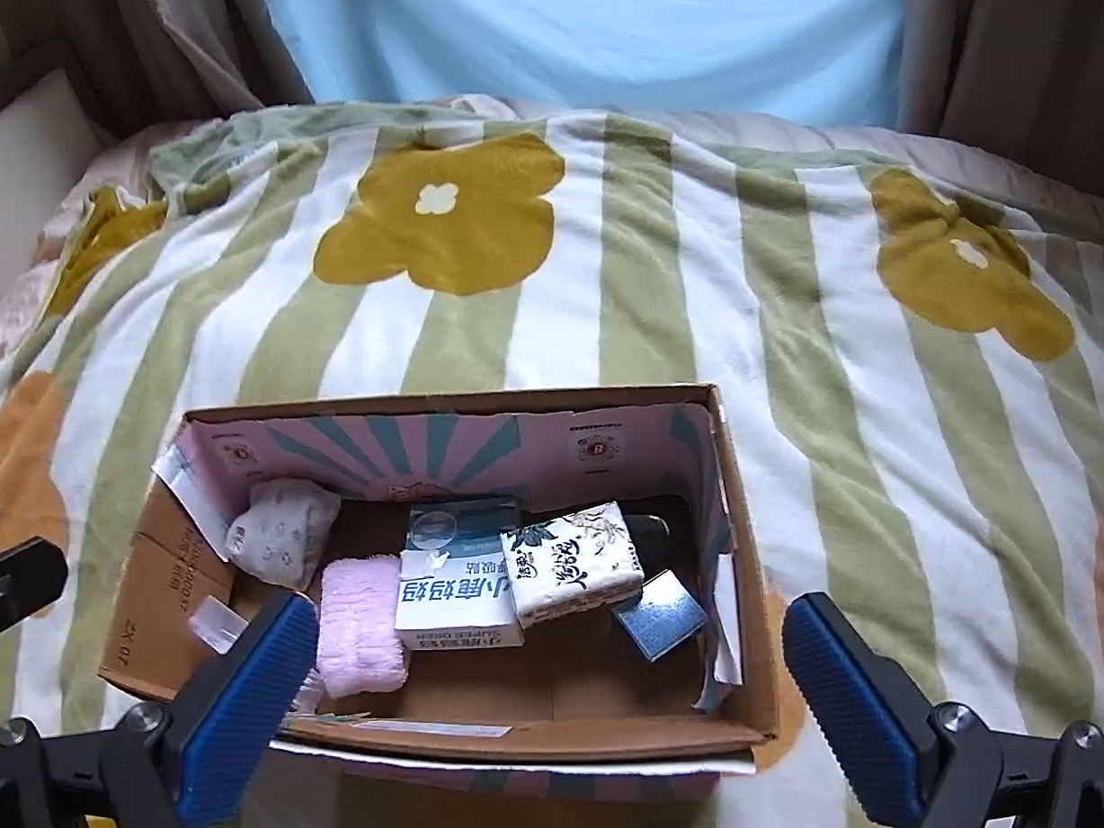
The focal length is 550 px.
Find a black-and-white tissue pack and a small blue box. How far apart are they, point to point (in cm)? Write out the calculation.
Black-and-white tissue pack: pixel (574, 562), depth ≈ 25.5 cm
Small blue box: pixel (660, 620), depth ≈ 25.2 cm
Offset across the image ≈ 5.1 cm
Depth offset = 25.5 − 25.2 = 0.3 cm
Distance = √(offset across the image² + depth offset²) = √(5.1² + 0.3²) = 5.1 cm
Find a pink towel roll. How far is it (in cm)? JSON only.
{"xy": [359, 625], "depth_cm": 27.0}
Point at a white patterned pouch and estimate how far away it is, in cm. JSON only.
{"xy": [282, 530], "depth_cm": 29.9}
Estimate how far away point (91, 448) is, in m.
0.350
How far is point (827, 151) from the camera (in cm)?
52.9
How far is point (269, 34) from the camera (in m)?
0.657
